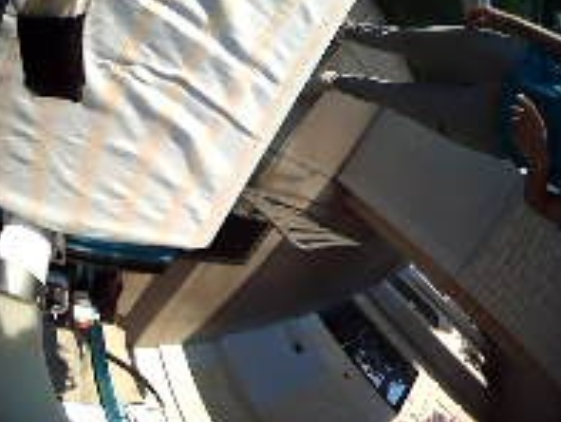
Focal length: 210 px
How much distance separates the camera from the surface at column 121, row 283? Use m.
Roughly 0.615 meters.
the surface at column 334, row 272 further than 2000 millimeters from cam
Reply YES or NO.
YES.
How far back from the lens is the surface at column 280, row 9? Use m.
Around 0.176 meters.
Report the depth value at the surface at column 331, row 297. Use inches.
I'd say 173.9 inches.
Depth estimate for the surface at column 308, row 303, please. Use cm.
384.3 centimeters.
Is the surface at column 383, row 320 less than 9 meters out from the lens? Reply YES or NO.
YES.
